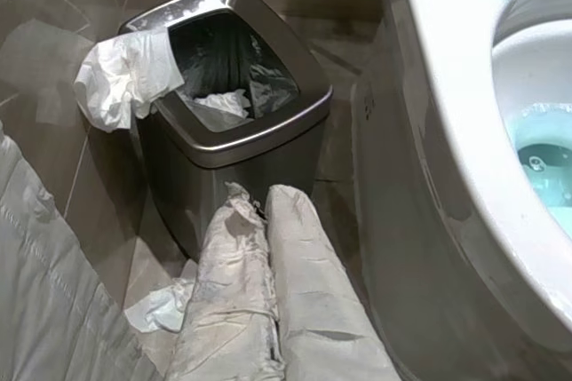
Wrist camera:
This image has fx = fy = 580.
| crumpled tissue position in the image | <121, 78> |
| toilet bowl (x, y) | <436, 135> |
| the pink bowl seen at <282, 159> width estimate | pink bowl not found |
